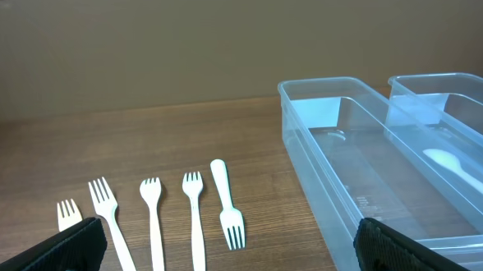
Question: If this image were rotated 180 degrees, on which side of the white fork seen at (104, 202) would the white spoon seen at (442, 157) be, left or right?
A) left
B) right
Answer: A

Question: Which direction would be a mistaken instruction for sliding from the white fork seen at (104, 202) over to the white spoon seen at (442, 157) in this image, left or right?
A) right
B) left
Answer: B

